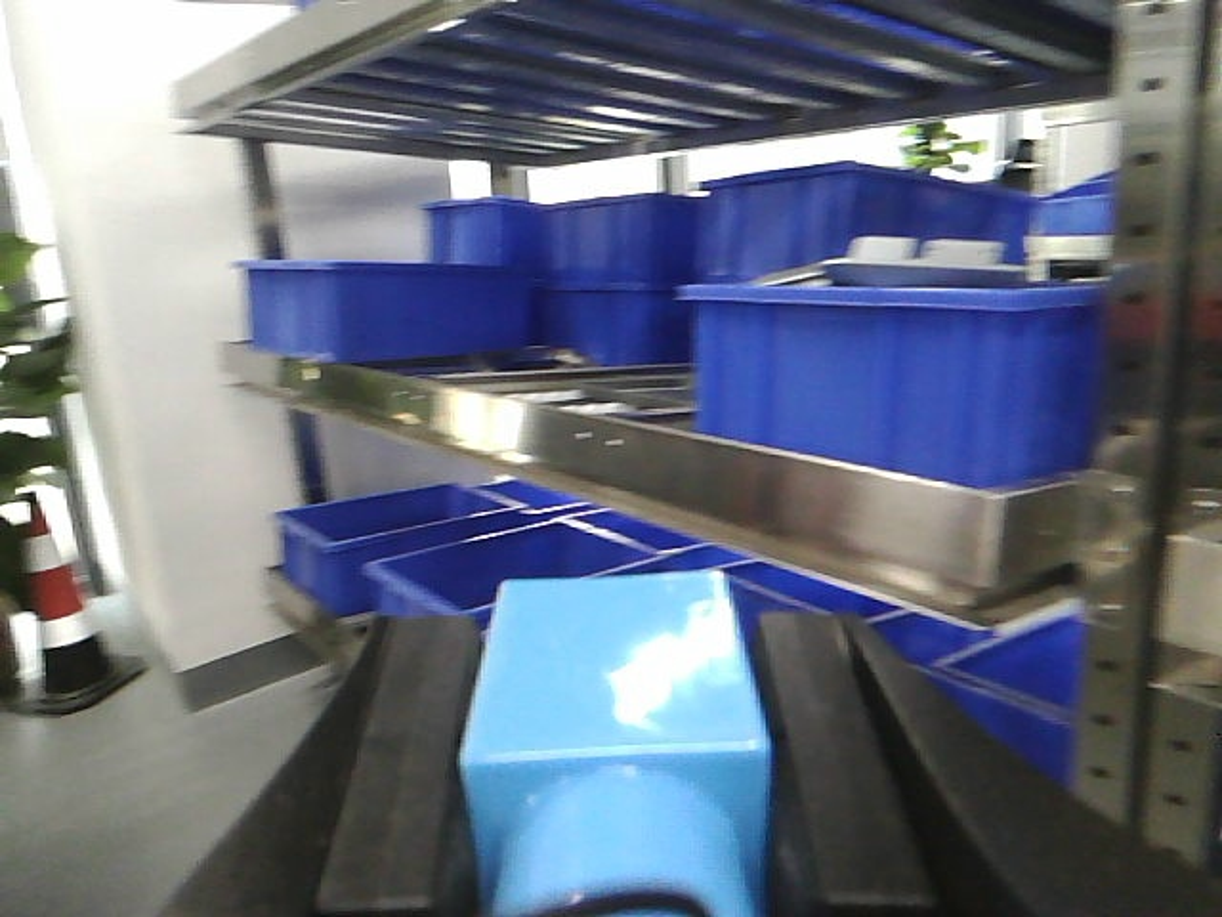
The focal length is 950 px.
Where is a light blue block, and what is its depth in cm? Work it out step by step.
Location: (617, 755)
Edge pixels: (464, 744), (768, 744)
Apparent size = 768 − 464 = 304 px
Real size ≈ 2.9 cm
Depth = focal length × real size ÷ apparent size = 950 × 2.9 ÷ 304 = 9.1 cm
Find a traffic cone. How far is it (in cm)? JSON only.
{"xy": [83, 677], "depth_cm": 261.2}
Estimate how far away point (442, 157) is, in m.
2.174
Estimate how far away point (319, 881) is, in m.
0.075
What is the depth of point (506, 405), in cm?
108.6
